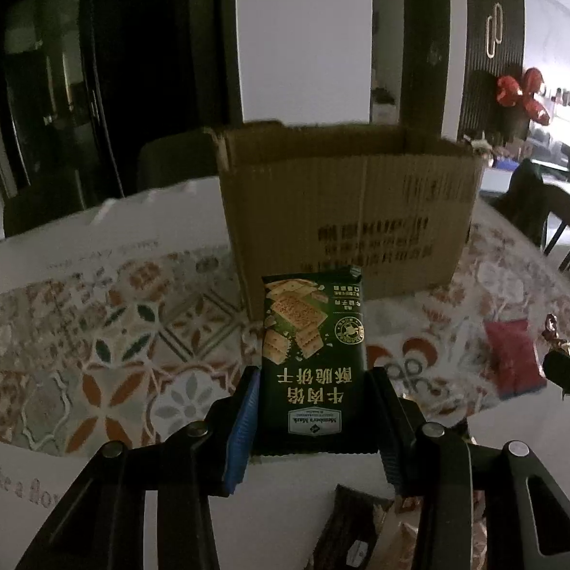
Input: Quick one: is the dark green cracker packet at (313, 349) under 1 in wide?
Output: no
Input: What is the distance between the camera and the cardboard box?
Output: Maybe 8.5 in.
Input: how far the dark green cracker packet at (313, 349) from the patterned tile-print cloth at (126, 353)
Output: Around 9.1 in.
